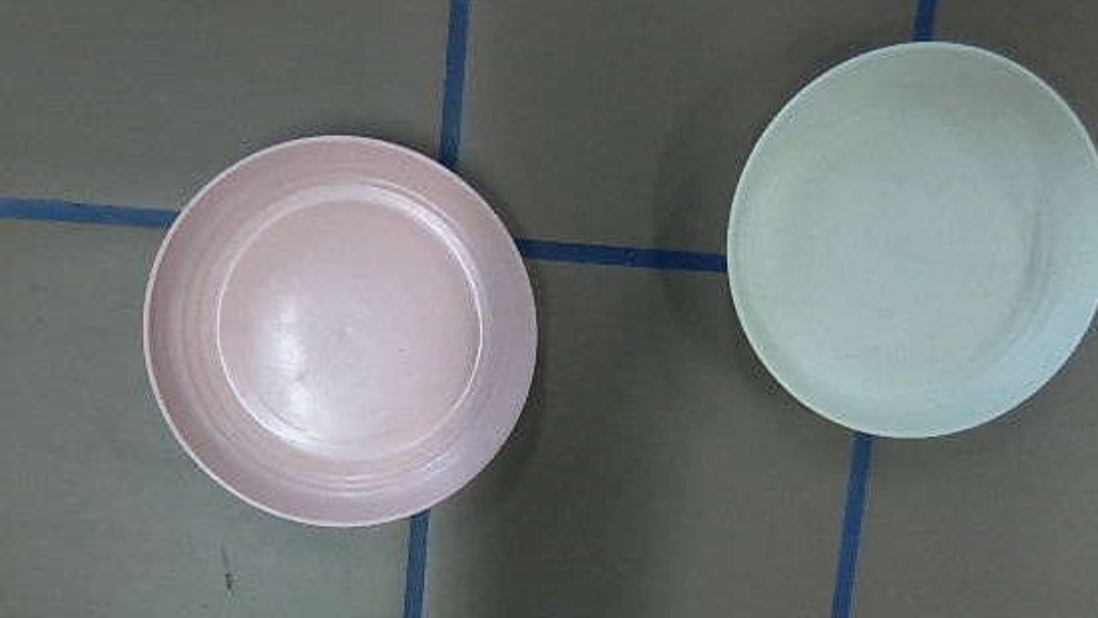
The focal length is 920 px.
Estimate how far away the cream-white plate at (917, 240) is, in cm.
47.3
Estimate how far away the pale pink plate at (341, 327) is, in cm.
48.0
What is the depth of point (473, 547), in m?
0.52
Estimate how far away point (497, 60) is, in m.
0.48
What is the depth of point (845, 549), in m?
0.52
